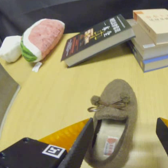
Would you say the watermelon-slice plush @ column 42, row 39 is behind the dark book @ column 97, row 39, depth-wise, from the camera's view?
yes
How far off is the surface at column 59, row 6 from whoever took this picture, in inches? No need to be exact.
about 26 inches
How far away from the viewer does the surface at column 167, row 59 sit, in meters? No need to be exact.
about 0.32 meters
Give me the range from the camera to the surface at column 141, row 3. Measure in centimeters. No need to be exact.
about 49 centimeters
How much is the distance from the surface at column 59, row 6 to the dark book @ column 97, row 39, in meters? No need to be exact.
about 0.50 meters
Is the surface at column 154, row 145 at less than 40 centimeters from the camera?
yes
